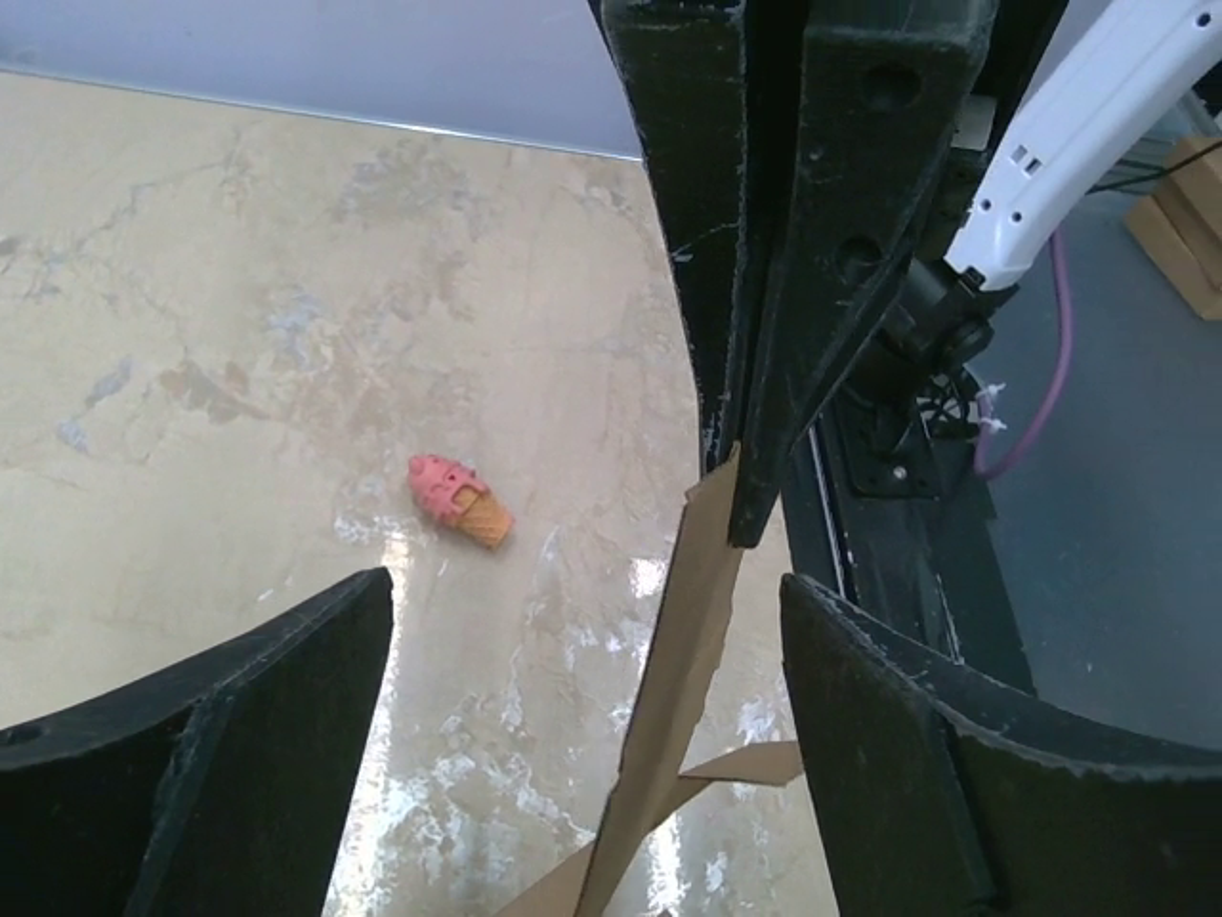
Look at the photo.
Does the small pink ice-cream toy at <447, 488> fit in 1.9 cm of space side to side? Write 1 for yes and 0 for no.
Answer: 0
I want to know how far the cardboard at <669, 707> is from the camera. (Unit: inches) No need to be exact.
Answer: 7 in
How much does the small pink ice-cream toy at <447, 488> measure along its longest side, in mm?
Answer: 69 mm
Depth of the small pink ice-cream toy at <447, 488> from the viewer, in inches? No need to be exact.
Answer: 17 in
